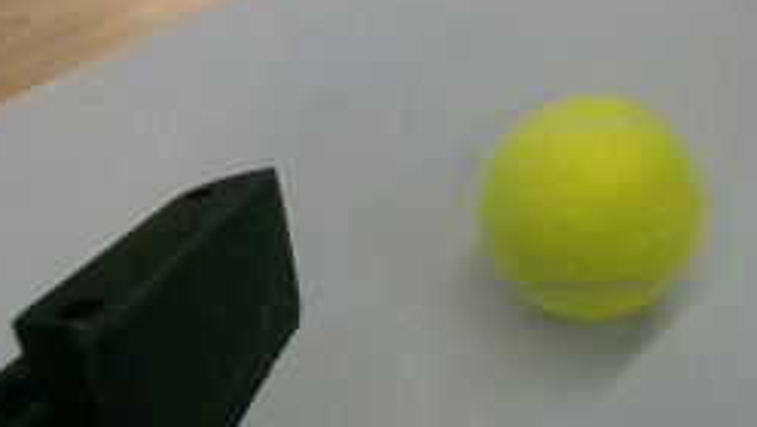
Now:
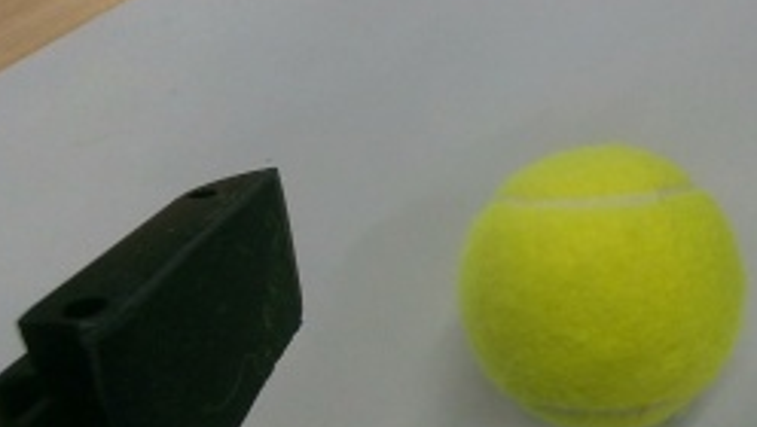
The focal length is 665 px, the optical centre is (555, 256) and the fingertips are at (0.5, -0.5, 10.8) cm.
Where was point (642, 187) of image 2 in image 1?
[619, 114]
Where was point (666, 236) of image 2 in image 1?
[637, 145]
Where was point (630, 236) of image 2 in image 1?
[609, 143]
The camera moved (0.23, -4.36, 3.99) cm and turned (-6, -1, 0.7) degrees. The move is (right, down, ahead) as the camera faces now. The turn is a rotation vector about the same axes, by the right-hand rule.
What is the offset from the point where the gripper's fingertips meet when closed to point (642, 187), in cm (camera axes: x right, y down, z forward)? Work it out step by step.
Same point in image 1: (619, 114)
Lens distortion: small
With the camera's turn undone = (619, 114) rotated by (6, 1, -0.7) degrees = (631, 38)
Shift in y = 38 - 187 = -149 px
Pixels from centre = 38 - 256 = -218 px
Depth = (focal length · move down - pixels from centre · move ahead) / shift = (665 · (-4.36) - (-218) · 3.99) / (-149) = (-2899.4 - (-869.82)) / (-149) = -2029.58 / (-149) = 13.6 cm
Right of the camera = (x - centre x) · depth / focal length = (642 - 555) · 13.6 / 665 = 1.8 cm
Down from the camera = (y - centre y) · depth / focal length = (187 - 256) · 13.6 / 665 = -1.4 cm
From the fingertips = (right, down, depth) - fingertips = (1.8, -1.4, 13.6) - (0.5, -0.5, 10.8) = (1.3, -0.9, 2.8) cm
Is that point where the fingertips would close? no
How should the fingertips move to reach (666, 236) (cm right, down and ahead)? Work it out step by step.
Same point in image 1: (637, 145)
Lens distortion: small
With the camera's turn undone = (637, 145) rotated by (6, 1, -0.7) degrees = (649, 70)
Shift in y = 70 - 236 = -166 px
Pixels from centre = 70 - 256 = -186 px
Depth = (focal length · move down - pixels from centre · move ahead) / shift = (665 · (-4.36) - (-186) · 3.99) / (-166) = (-2899.4 - (-742.14)) / (-166) = -2157.26 / (-166) = 13.0 cm
Right of the camera = (x - centre x) · depth / focal length = (666 - 555) · 13.0 / 665 = 2.2 cm
Down from the camera = (y - centre y) · depth / focal length = (236 - 256) · 13.0 / 665 = -0.4 cm
From the fingertips = (right, down, depth) - fingertips = (2.2, -0.4, 13.0) - (0.5, -0.5, 10.8) = (1.7, 0.1, 2.2) cm
Is that point where the fingertips would close? no
